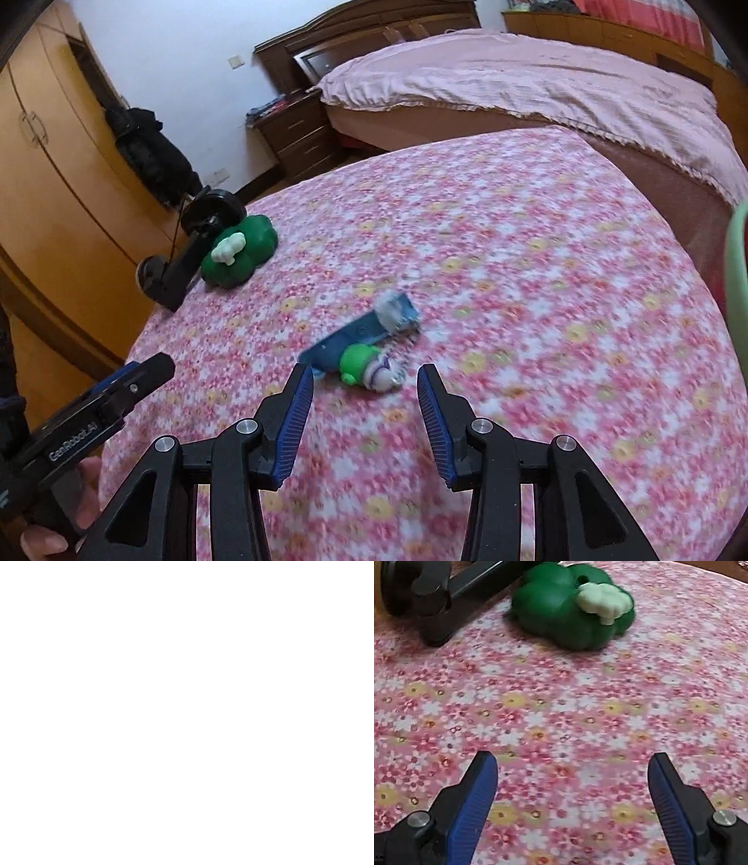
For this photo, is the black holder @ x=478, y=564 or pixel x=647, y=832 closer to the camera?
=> Pixel x=647, y=832.
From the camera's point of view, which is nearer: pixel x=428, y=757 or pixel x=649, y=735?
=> Pixel x=428, y=757.
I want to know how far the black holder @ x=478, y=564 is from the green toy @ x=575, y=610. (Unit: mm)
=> 76 mm.
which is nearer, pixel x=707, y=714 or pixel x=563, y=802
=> Pixel x=563, y=802.
